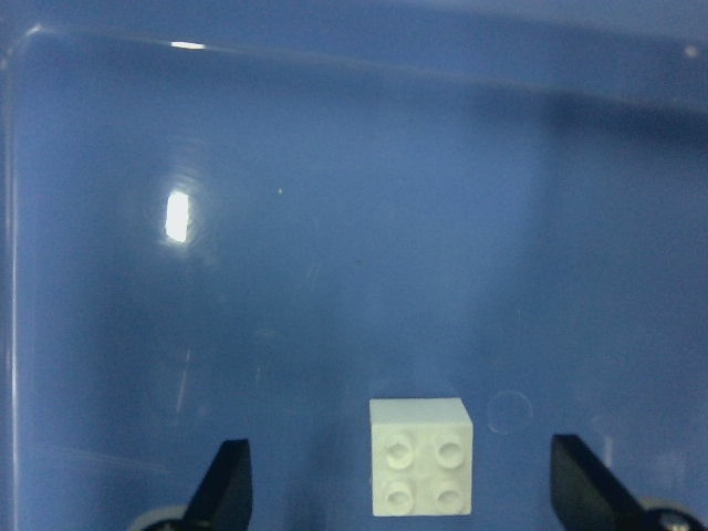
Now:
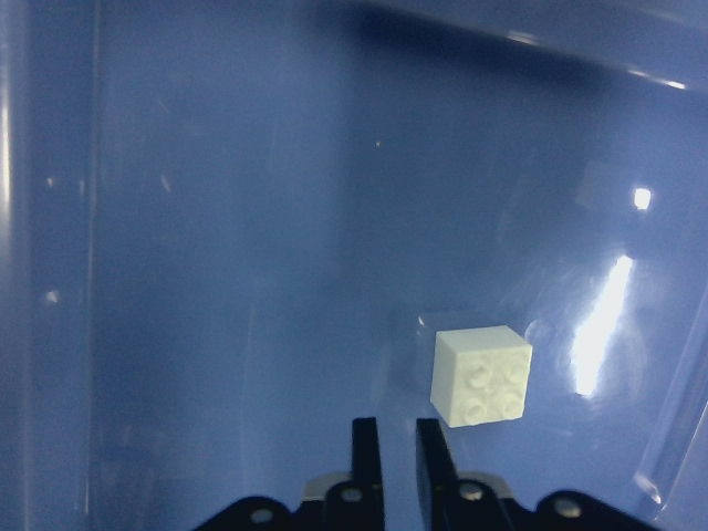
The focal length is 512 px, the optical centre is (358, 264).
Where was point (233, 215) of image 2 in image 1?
[138, 262]
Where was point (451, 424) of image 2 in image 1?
[372, 511]
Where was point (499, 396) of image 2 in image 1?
[431, 483]
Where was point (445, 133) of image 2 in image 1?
[358, 177]
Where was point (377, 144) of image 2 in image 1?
[283, 190]
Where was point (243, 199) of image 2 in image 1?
[147, 247]
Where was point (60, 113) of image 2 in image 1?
out of view
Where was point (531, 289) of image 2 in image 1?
[487, 356]
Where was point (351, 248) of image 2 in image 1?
[262, 299]
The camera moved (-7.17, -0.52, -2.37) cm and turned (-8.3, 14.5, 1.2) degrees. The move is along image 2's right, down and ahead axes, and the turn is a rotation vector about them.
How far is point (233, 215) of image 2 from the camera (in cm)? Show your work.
In image 1: (138, 262)
Lens distortion: small
Without the rotation = (138, 262) rotated by (8.3, -14.5, -1.2) degrees = (-43, 187)
Shift in x = -43 − 233 = -276 px
Pixels from centre = -43 − 358 = -401 px
Depth = (focal length × move right − pixels from centre × move ahead) ÷ shift = (512 × (-7.17) − (-401) × (-2.37)) ÷ (-276) = (-3671.04 − 950.37) ÷ (-276) = -4621.41 ÷ (-276) = 16.7 cm
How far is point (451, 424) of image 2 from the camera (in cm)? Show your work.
In image 1: (372, 511)
Lens distortion: small
Without the rotation = (372, 511) rotated by (8.3, -14.5, -1.2) degrees = (247, 430)
Shift in x = 247 − 451 = -204 px
Pixels from centre = 247 − 358 = -111 px
Depth = (focal length × move right − pixels from centre × move ahead) ÷ shift = (512 × (-7.17) − (-111) × (-2.37)) ÷ (-204) = (-3671.04 − 263.07) ÷ (-204) = -3934.11 ÷ (-204) = 19.3 cm
